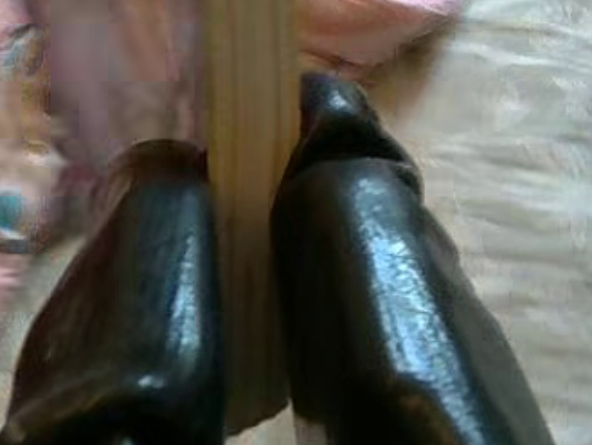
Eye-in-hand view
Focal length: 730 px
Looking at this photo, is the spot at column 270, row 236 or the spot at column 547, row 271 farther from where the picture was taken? The spot at column 547, row 271 lies farther out.
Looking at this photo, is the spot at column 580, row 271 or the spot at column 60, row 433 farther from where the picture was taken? The spot at column 580, row 271 lies farther out.
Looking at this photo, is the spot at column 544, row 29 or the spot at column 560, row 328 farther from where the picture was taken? The spot at column 544, row 29 lies farther out.
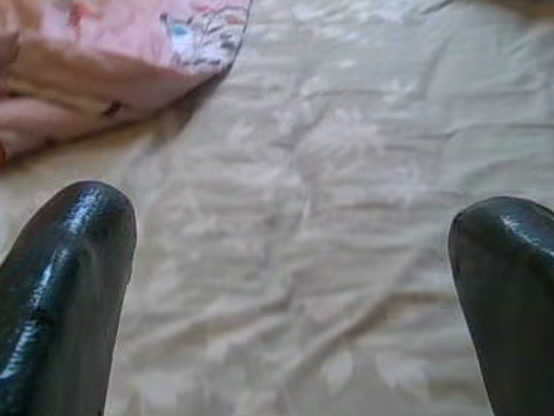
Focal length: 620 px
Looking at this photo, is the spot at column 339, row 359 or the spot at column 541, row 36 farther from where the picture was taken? The spot at column 541, row 36 lies farther out.
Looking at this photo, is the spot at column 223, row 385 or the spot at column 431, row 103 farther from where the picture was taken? The spot at column 431, row 103 lies farther out.
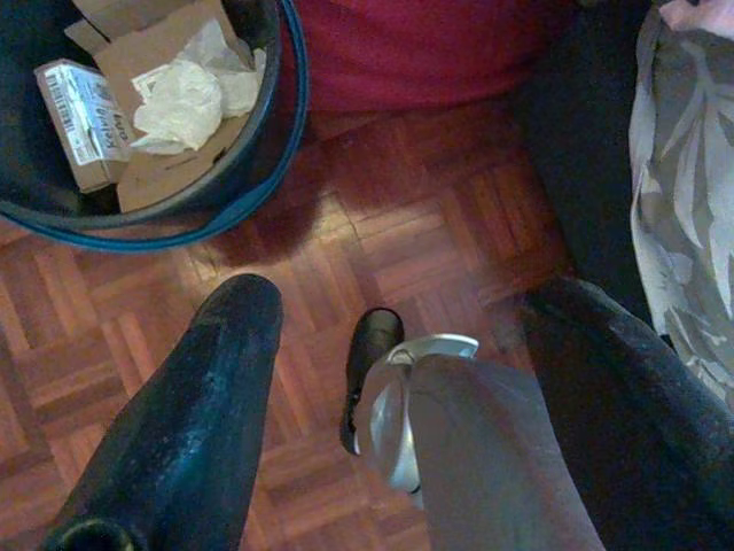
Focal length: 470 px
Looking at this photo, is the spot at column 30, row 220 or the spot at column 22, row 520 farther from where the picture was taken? The spot at column 22, row 520 lies farther out.
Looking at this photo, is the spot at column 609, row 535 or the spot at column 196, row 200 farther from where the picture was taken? The spot at column 196, row 200 lies farther out.
